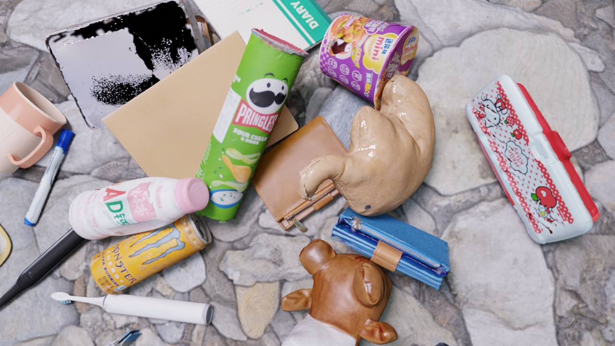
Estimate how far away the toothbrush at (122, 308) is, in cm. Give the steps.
Opposite edges: (51, 294), (212, 315)
True size across the view ≈ 21.3 cm
Size in pixels = √((212 − 51)² + (315 − 294)²) = 162 px
Focal length ≈ 440 px
Distance from the camera = focal length × true size / size in pixels = 440 × 21.3 / 162 = 57.9 cm
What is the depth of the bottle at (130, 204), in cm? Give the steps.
Opposite edges: (69, 221), (208, 191)
True size across the view ≈ 17.9 cm
Size in pixels = √((208 − 69)² + (221 − 191)²) = 142 px
Distance from the camera = focal length × true size / size in pixels = 440 × 17.9 / 142 = 55.5 cm
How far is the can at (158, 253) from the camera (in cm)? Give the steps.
Opposite edges: (94, 280), (205, 223)
True size across the view ≈ 16.3 cm
Size in pixels = √((205 − 94)² + (280 − 223)²) = 125 px
Distance from the camera = focal length × true size / size in pixels = 440 × 16.3 / 125 = 57.4 cm
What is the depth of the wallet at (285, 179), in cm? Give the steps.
Opposite edges: (261, 200), (343, 145)
True size across the view ≈ 13.1 cm
Size in pixels = √((343 − 261)² + (200 − 145)²) = 99 px
Distance from the camera = focal length × true size / size in pixels = 440 × 13.1 / 99 = 58.2 cm
